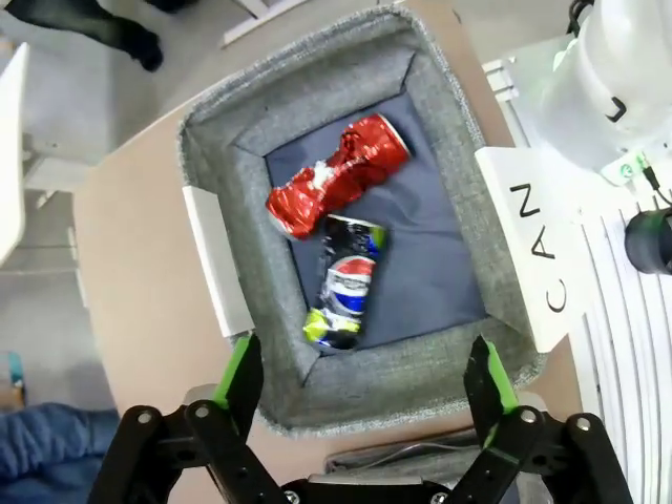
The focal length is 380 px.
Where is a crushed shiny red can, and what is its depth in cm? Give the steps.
Pixel: (372, 152)
Edge pixels: (276, 223), (395, 131)
Size in pixels = √((395 − 276)² + (223 − 131)²) = 150 px
True size ≈ 12.9 cm
Depth = focal length × true size ÷ size in pixels = 380 × 12.9 ÷ 150 = 32.7 cm
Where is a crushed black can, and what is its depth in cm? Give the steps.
Pixel: (353, 242)
Edge pixels: (331, 349), (357, 220)
Size in pixels = √((357 − 331)² + (349 − 220)²) = 132 px
True size ≈ 11.3 cm
Depth = focal length × true size ÷ size in pixels = 380 × 11.3 ÷ 132 = 32.5 cm
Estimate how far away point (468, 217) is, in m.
0.306
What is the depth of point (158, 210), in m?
0.442
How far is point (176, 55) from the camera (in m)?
1.549
